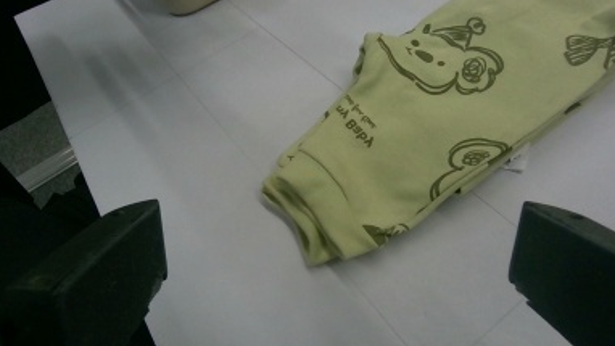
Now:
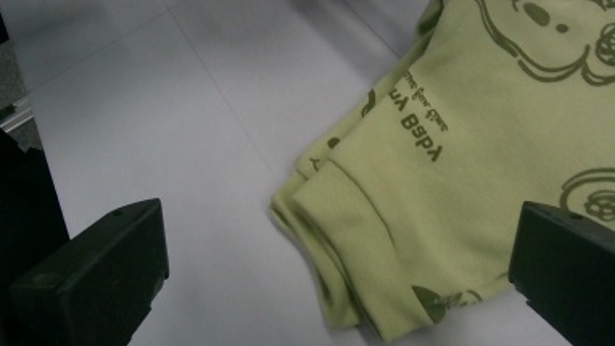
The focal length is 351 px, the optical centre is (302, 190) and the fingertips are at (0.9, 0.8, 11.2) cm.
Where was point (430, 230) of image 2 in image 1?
[371, 189]
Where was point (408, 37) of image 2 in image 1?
[349, 78]
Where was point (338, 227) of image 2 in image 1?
[308, 189]
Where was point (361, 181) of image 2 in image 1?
[321, 160]
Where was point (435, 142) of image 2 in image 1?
[368, 135]
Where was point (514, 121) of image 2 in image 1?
[417, 118]
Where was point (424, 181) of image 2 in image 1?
[363, 159]
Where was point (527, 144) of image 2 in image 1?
[426, 130]
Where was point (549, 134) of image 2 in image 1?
[439, 123]
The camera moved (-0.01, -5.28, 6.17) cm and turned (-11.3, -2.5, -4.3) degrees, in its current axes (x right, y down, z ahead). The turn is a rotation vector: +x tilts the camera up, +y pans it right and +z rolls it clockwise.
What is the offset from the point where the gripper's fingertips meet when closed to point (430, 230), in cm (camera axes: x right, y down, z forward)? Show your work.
Match in image 1: (371, 189)
Lens distortion: small
Without the rotation = (371, 189) rotated by (11.3, 2.5, 4.3) degrees = (391, 125)
Shift in y = 125 - 230 = -105 px
Pixels from centre = 125 - 190 = -65 px
Depth = (focal length * move down - pixels from centre * move ahead) / shift = (351 * (-5.28) - (-65) * 6.17) / (-105) = (-1853.28 - (-401.05)) / (-105) = -1452.23 / (-105) = 13.8 cm
Right of the camera = (x - centre x) * depth / focal length = (430 - 302) * 13.8 / 351 = 5.0 cm
Down from the camera = (y - centre y) * depth / focal length = (230 - 190) * 13.8 / 351 = 1.6 cm
From the fingertips = (right, down, depth) - fingertips = (5.0, 1.6, 13.8) - (0.9, 0.8, 11.2) = (4.1, 0.8, 2.6) cm
Would the fingertips close on that exact spot? no
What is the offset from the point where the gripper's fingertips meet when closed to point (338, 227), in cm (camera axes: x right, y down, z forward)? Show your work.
Match in image 1: (308, 189)
Lens distortion: small
Without the rotation = (308, 189) rotated by (11.3, 2.5, 4.3) degrees = (326, 120)
Shift in y = 120 - 227 = -107 px
Pixels from centre = 120 - 190 = -70 px
Depth = (focal length * move down - pixels from centre * move ahead) / shift = (351 * (-5.28) - (-70) * 6.17) / (-107) = (-1853.28 - (-431.9)) / (-107) = -1421.38 / (-107) = 13.3 cm
Right of the camera = (x - centre x) * depth / focal length = (338 - 302) * 13.3 / 351 = 1.4 cm
Down from the camera = (y - centre y) * depth / focal length = (227 - 190) * 13.3 / 351 = 1.4 cm
From the fingertips = (right, down, depth) - fingertips = (1.4, 1.4, 13.3) - (0.9, 0.8, 11.2) = (0.5, 0.6, 2.1) cm
Would the fingertips close on that exact spot? no
